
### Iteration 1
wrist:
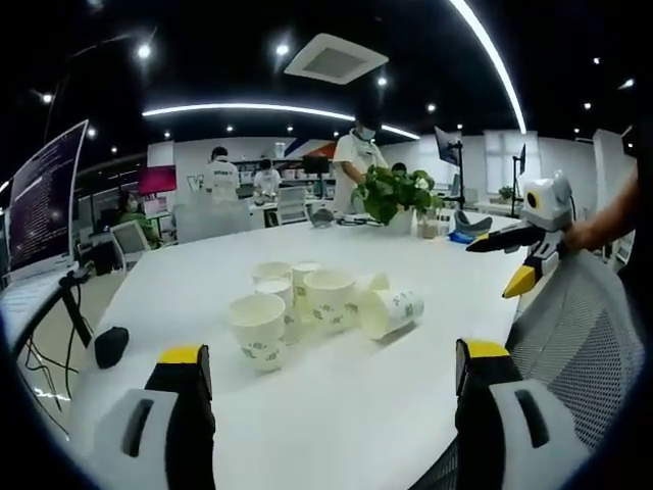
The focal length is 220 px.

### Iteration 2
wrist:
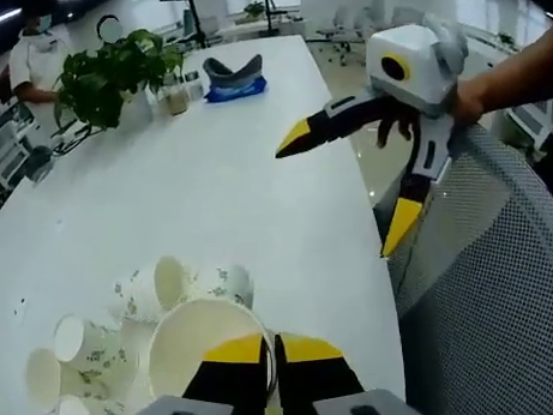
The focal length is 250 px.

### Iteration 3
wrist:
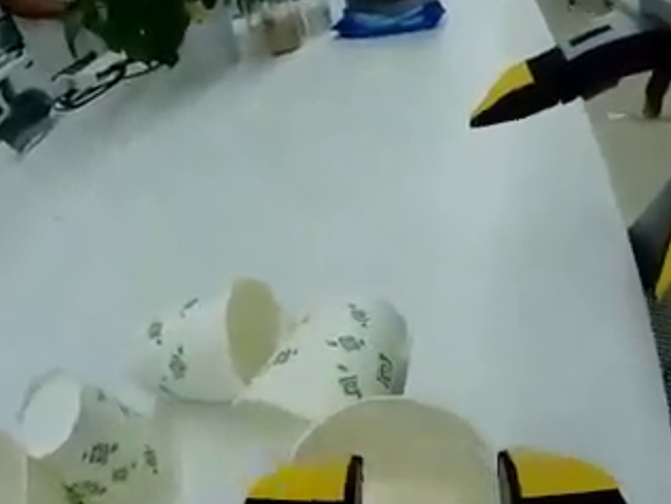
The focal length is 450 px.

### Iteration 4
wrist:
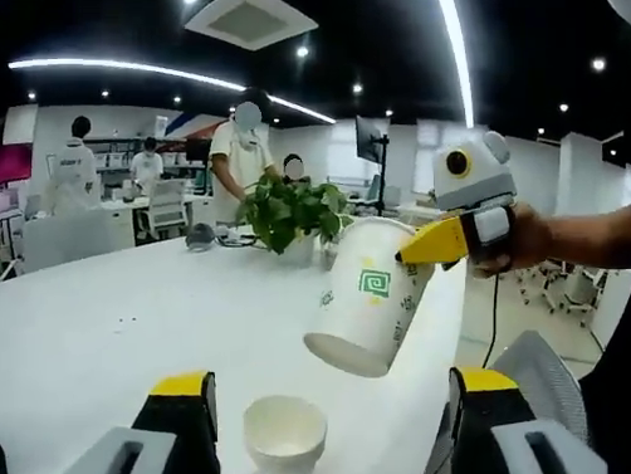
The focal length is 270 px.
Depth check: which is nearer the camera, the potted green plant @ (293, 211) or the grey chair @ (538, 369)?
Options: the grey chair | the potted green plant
the grey chair

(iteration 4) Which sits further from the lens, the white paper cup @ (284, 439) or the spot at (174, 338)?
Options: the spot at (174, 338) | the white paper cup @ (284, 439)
the spot at (174, 338)

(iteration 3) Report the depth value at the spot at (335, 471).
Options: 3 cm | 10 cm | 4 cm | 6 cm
10 cm

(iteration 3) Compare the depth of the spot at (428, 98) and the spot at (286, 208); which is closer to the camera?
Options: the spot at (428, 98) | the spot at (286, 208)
the spot at (286, 208)

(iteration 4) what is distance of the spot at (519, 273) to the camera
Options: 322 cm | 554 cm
322 cm

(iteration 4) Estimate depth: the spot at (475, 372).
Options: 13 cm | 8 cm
8 cm

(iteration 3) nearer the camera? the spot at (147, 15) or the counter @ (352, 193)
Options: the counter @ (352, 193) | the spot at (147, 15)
the counter @ (352, 193)

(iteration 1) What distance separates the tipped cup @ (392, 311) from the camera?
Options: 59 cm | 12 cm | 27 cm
27 cm

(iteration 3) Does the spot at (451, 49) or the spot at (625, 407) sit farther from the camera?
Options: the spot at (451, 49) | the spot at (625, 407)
the spot at (451, 49)

